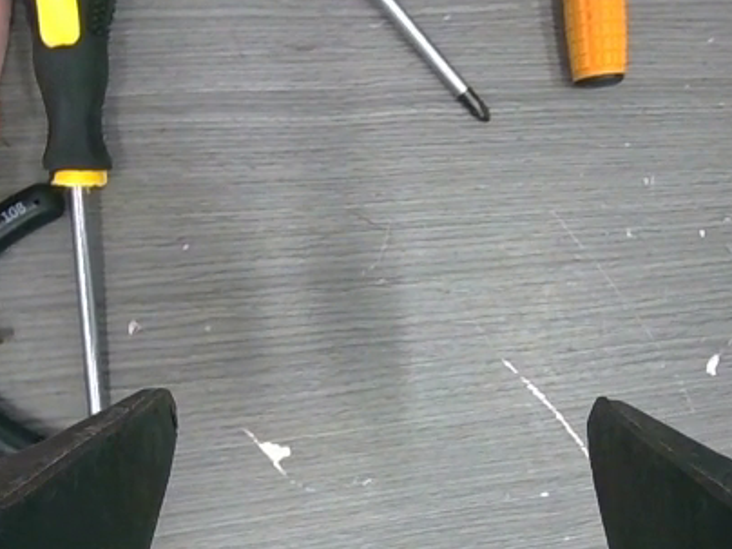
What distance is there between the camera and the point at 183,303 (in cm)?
25.6

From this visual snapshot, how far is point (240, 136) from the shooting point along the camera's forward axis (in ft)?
0.844

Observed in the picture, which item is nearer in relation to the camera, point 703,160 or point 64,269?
point 64,269

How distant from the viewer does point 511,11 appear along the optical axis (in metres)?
0.274

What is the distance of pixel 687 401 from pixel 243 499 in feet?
0.622

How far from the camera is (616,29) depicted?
0.857 feet

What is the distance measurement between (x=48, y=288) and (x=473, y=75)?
0.172m

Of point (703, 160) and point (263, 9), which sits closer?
point (263, 9)

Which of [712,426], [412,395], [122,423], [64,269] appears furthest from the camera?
[712,426]

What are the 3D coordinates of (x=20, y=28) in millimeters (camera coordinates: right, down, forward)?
(-114, -81, 243)

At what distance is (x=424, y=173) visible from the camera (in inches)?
10.65

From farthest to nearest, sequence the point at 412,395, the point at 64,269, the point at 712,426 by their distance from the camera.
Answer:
1. the point at 712,426
2. the point at 412,395
3. the point at 64,269

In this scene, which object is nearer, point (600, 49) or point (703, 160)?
point (600, 49)

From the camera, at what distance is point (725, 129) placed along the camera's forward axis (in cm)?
29.3

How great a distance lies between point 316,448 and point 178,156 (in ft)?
0.386

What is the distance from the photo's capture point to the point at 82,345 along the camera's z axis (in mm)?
250

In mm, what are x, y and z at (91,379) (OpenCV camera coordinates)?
(-95, 37, 248)

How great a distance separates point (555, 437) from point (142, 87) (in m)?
0.205

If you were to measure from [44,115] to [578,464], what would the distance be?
0.791 feet

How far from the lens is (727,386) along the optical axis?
30.0cm

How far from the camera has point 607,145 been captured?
284 millimetres

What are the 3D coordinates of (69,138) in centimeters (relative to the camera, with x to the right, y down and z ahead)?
(-9.3, -4.2, 22.8)
